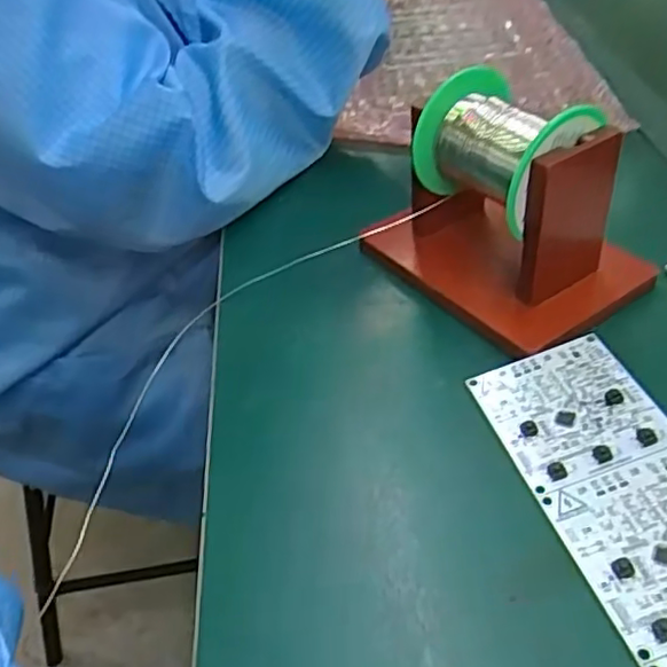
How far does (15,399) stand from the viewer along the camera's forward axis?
25.69 inches

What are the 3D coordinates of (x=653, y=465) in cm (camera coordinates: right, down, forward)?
(12.9, 5.3, 28.8)

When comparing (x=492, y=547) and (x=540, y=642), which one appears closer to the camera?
(x=540, y=642)

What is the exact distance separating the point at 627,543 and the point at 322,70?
337 millimetres

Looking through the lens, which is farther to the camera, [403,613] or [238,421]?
[238,421]

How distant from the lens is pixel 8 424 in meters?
0.682

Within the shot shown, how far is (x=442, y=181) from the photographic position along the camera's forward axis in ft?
1.298

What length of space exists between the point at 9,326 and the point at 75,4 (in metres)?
0.292

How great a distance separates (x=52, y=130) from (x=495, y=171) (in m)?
0.260

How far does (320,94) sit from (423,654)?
354 millimetres

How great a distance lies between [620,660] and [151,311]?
1.623ft

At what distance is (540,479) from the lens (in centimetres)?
29.4

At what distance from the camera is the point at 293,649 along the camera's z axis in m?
0.253

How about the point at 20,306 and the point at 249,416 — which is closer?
the point at 249,416

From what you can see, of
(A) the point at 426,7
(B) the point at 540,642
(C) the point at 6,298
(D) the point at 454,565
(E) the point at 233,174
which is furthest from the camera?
(A) the point at 426,7

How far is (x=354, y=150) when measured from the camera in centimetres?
53.8

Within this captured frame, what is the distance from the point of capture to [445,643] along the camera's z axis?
24.9 centimetres

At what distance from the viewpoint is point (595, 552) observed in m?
0.267

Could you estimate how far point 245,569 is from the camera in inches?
11.12

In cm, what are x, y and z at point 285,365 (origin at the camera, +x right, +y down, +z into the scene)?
(-2.5, 1.6, 37.1)

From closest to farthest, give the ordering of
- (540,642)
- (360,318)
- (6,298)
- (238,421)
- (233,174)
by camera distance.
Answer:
(540,642), (238,421), (360,318), (233,174), (6,298)

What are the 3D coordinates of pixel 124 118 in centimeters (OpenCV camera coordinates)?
(-12.3, -12.6, 42.0)

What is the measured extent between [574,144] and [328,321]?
15.3cm
